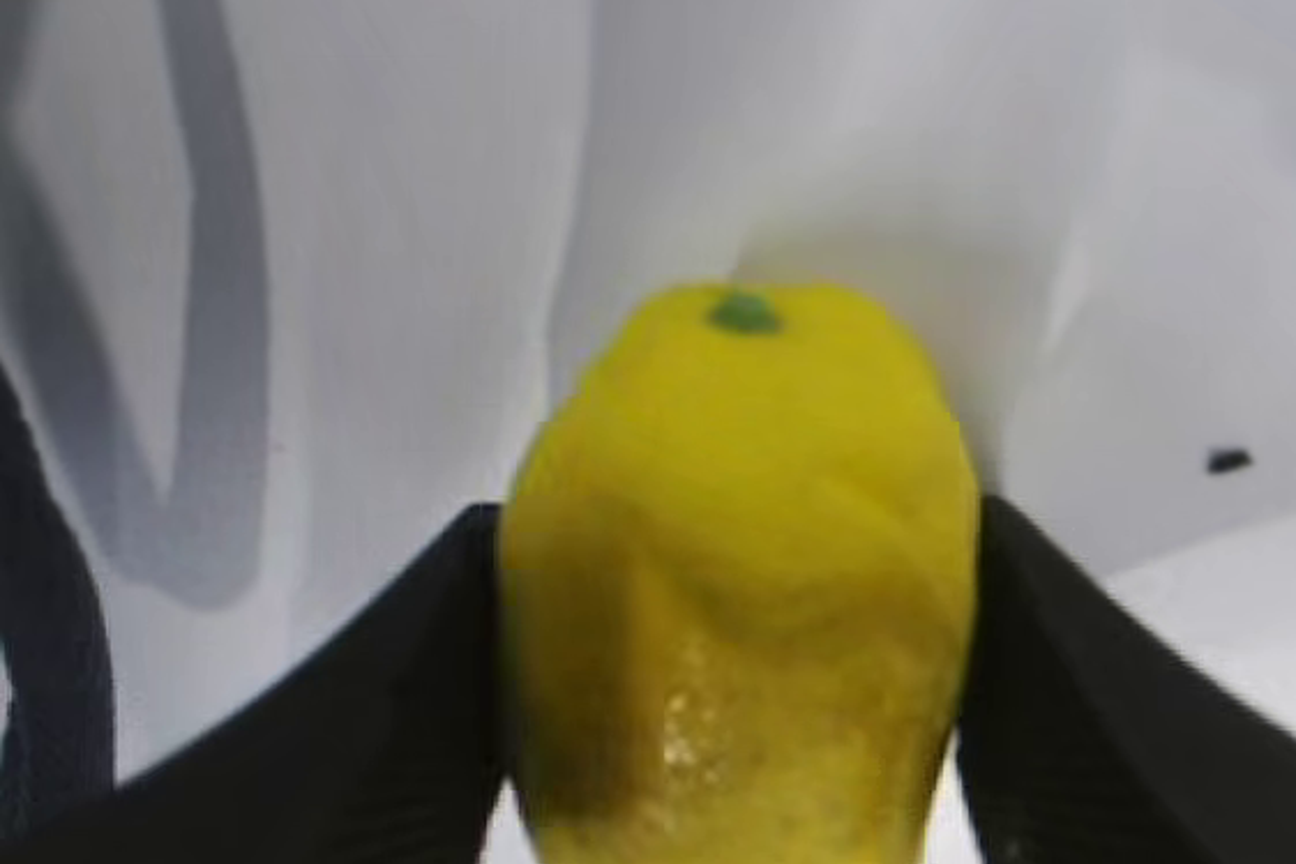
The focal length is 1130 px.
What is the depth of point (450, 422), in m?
0.149
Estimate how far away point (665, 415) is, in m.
0.102
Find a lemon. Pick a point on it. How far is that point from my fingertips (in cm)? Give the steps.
Where the fingertips would meet: pixel (732, 580), depth ≈ 12.1 cm
Lemon: pixel (739, 570), depth ≈ 9.6 cm
Forward = object depth - fingertip depth = 9.6 - 12.1 = -2.5 cm
Right of the fingertips ≈ 0.1 cm
Down from the fingertips ≈ -0.6 cm
Distance = sqrt(forward^2 + right^2 + down^2) = sqrt((-2.5)^2 + 0.1^2 + (-0.6)^2) = 2.6 cm
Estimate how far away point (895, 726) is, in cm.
9.9
